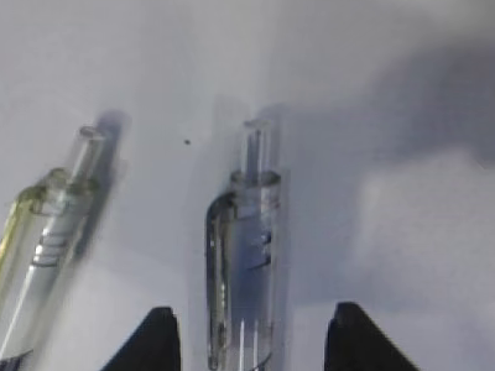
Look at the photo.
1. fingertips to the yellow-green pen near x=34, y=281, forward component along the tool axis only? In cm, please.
1.3 cm
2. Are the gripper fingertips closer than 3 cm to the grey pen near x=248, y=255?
yes
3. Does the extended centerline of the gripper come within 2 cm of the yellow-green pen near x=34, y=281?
no
